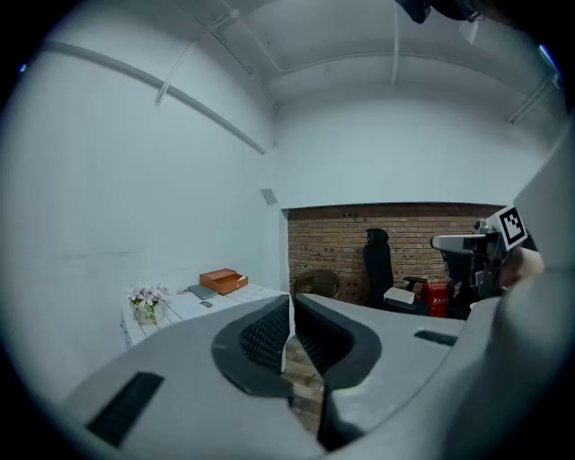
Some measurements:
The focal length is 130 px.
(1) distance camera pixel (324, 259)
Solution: 1.62 m
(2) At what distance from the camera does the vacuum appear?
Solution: This image doesn't seem to have a vacuum in it.
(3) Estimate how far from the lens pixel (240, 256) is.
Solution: 1.28 m
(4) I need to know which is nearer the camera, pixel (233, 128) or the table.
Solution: the table
